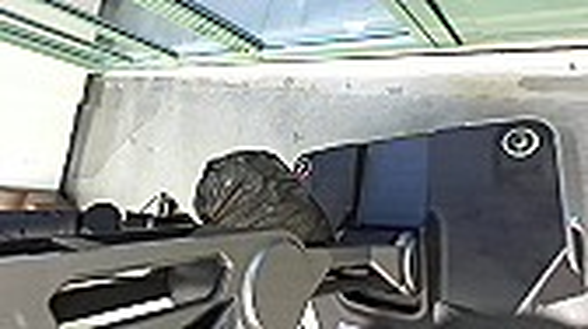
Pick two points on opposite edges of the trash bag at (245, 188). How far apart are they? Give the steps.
True size ≈ 23.2 cm
Edge pixels: (201, 181), (314, 201)
Size in the image = √((314 − 201)² + (201 − 181)²) = 115 px
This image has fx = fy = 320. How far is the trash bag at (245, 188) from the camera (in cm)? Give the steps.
Distance = focal length × true size ÷ size in the image = 320 × 23.2 ÷ 115 = 64.6 cm
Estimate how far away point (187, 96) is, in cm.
212.9
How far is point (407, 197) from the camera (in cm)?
67.9
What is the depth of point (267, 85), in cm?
156.5
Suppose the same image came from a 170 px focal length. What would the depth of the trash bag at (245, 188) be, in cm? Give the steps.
Distance = focal length × true size ÷ size in the image = 170 × 23.2 ÷ 115 = 34.3 cm
